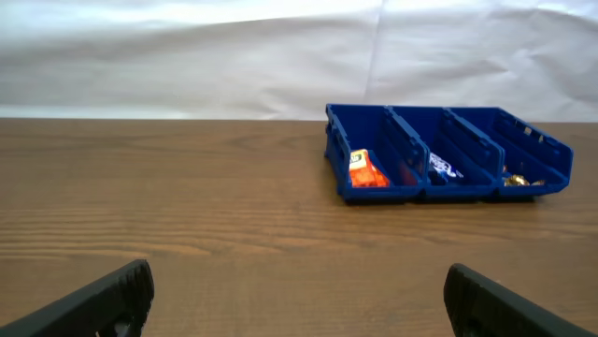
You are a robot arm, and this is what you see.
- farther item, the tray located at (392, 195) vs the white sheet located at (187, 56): The white sheet.
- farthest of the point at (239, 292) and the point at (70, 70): The point at (70, 70).
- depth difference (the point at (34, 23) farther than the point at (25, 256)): 7.6 inches.
